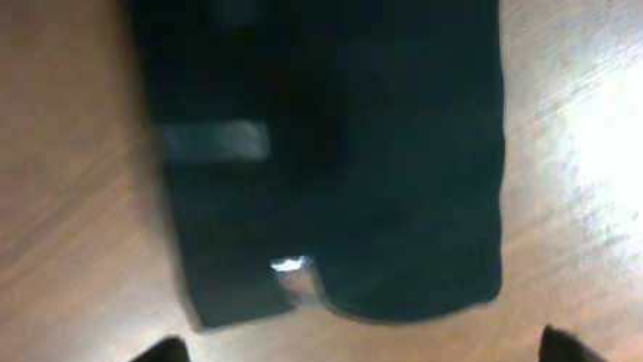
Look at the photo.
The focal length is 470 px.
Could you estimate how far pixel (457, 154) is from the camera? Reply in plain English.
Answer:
Looks like 20.1 centimetres.
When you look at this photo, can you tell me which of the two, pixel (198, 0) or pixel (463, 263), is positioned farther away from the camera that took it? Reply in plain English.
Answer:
Pixel (463, 263), it's more distant.
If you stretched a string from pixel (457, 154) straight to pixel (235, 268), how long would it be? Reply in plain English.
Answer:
approx 11.1 centimetres
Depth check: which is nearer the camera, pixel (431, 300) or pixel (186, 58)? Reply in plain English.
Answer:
Closer: pixel (186, 58)
